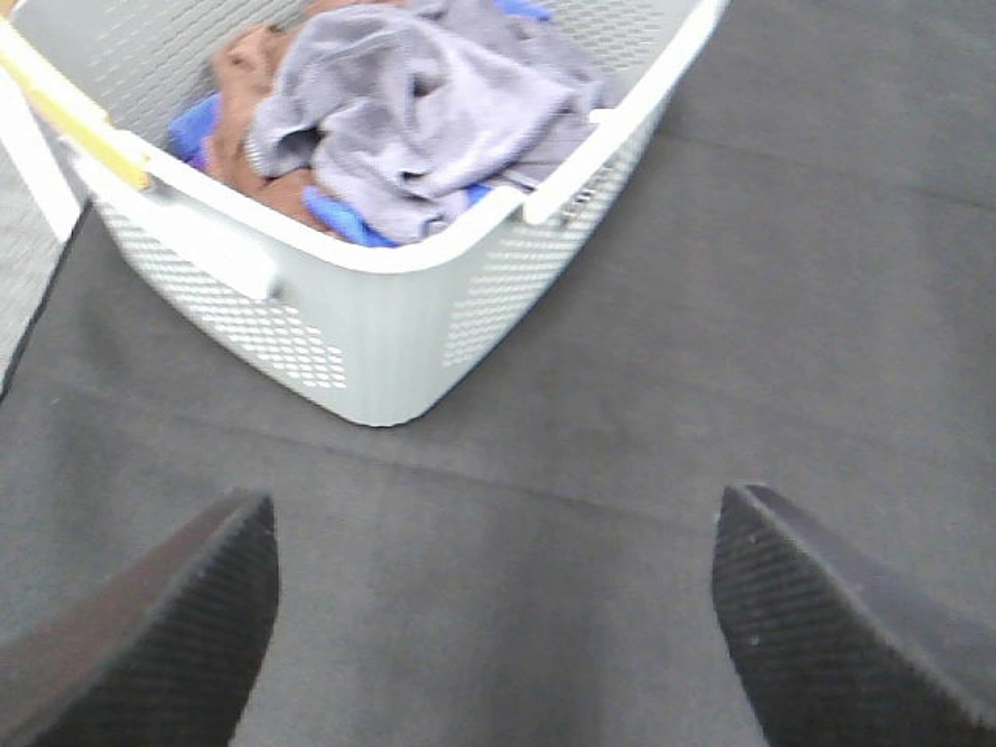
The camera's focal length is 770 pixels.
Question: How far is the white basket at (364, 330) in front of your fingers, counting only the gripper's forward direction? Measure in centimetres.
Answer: Around 21.9 centimetres

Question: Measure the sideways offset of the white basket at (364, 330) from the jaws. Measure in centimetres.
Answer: Left 5.5 centimetres

